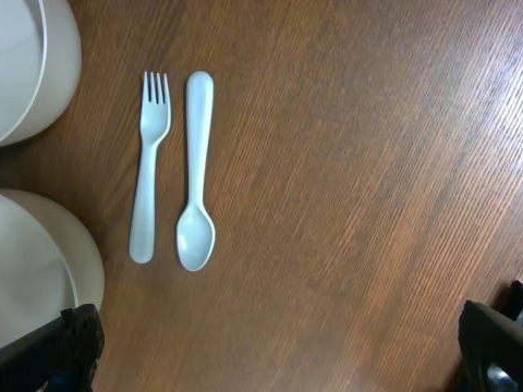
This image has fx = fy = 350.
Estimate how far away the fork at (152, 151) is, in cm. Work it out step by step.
Actual size ≈ 15.9 cm
Endpoints: (142, 263), (159, 74)
Size in the image = √((159 − 142)² + (263 − 74)²) = 190 px
Distance = focal length × actual size ÷ size in the image = 350 × 15.9 ÷ 190 = 29.3 cm
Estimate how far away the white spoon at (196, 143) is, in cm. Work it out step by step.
Actual size ≈ 16.2 cm
Endpoints: (196, 72), (196, 270)
Size in the image = 270 − 72 = 198 px
Distance = focal length × actual size ÷ size in the image = 350 × 16.2 ÷ 198 = 28.6 cm
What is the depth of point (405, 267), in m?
0.286
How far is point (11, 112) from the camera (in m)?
0.303
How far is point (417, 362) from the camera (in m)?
0.297
